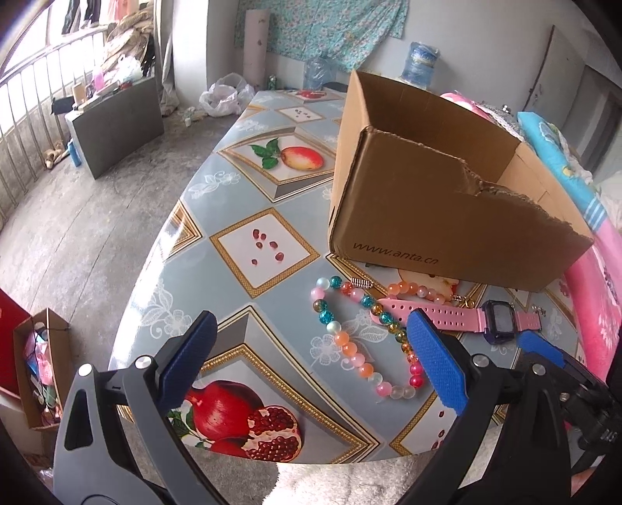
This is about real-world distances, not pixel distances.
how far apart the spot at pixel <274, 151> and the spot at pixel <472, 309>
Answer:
approximately 28.1 cm
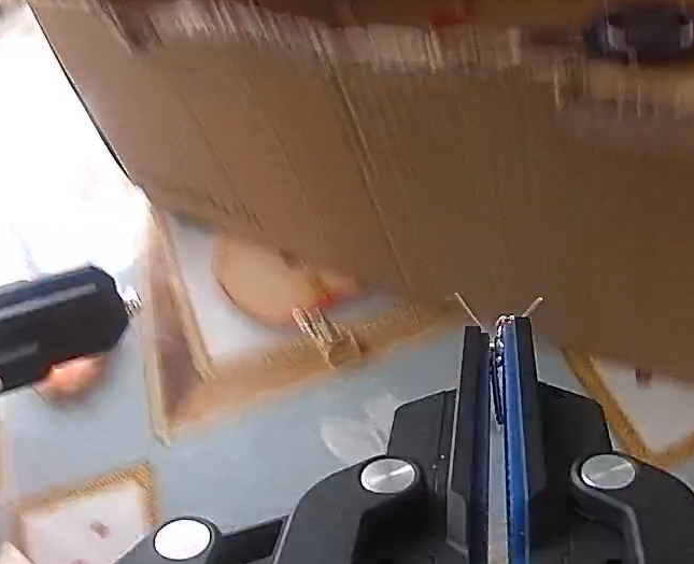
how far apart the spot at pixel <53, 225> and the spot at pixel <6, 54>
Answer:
approximately 181.5 cm
